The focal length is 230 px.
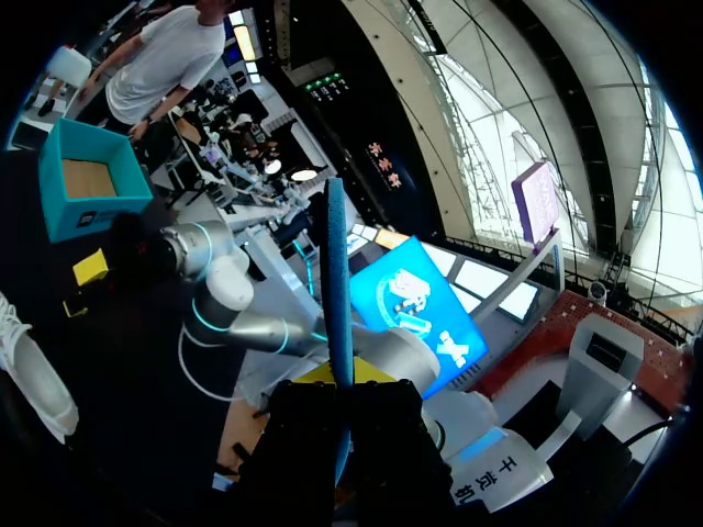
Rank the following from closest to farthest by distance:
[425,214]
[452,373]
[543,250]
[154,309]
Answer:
1. [154,309]
2. [452,373]
3. [543,250]
4. [425,214]

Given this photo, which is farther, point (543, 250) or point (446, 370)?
point (543, 250)

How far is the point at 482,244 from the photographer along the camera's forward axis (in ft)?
17.297

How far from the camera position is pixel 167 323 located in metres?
0.509

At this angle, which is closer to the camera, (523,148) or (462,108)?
(523,148)

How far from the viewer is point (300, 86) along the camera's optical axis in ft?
18.163

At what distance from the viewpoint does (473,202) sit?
547.8 centimetres

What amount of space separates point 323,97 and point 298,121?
1132mm

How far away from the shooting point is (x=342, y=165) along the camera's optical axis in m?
6.786

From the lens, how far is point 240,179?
352.6 centimetres

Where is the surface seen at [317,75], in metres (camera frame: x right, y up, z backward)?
(-1.011, 6.167, -5.450)

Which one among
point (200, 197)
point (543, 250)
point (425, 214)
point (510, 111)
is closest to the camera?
point (543, 250)

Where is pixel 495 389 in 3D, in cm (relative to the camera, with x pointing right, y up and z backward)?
(142.0, -117.1, -170.7)

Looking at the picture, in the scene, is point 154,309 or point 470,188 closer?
point 154,309

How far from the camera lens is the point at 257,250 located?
6.002 feet

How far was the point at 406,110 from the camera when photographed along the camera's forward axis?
5.085m

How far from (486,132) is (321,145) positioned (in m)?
4.924

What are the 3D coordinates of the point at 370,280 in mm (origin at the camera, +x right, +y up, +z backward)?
(146, -83, -1618)

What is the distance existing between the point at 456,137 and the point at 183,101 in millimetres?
6119

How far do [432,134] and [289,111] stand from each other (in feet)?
14.398

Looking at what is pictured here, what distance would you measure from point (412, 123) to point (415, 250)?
5.463m

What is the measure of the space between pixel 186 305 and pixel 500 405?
2405mm

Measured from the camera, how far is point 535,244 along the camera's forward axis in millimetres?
1668
